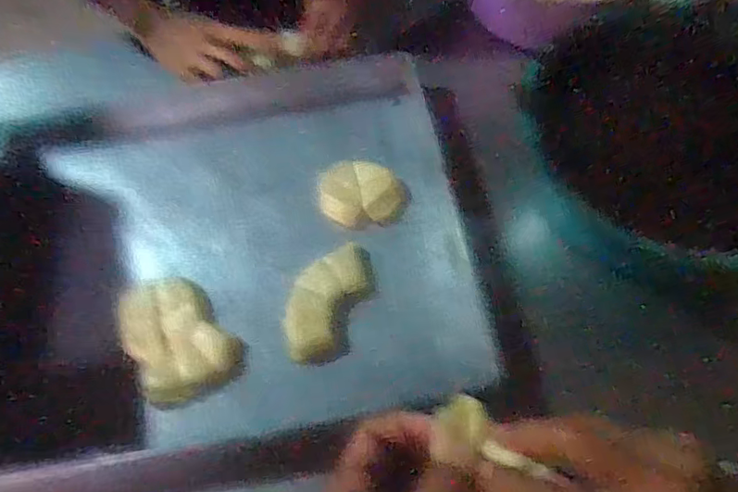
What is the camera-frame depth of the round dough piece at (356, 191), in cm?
62.4
